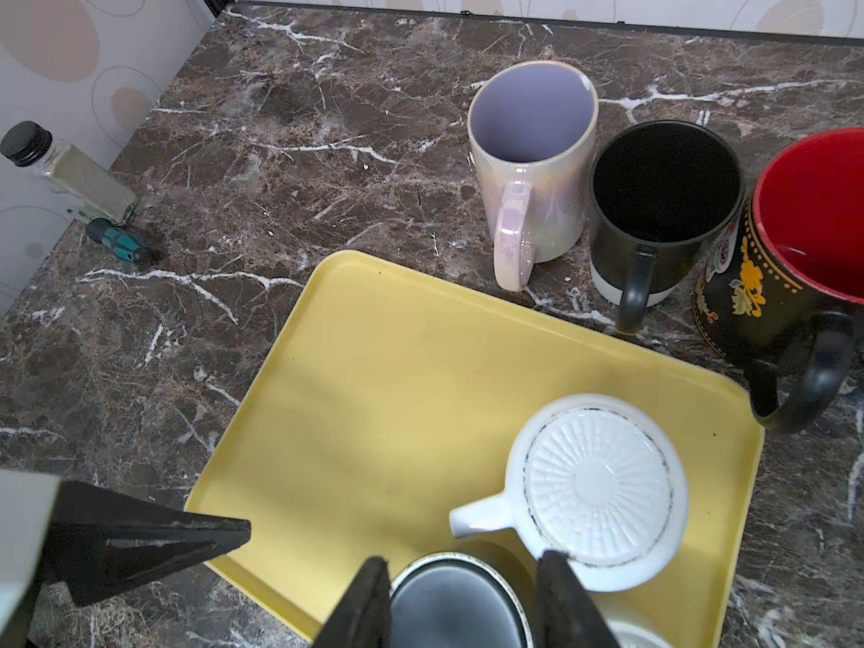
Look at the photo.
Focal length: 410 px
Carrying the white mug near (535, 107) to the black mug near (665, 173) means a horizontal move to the right in the frame.
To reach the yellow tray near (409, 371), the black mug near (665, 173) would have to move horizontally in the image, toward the left.
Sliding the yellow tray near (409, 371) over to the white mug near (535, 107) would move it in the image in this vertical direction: up.
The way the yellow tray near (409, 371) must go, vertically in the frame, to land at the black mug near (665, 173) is up.
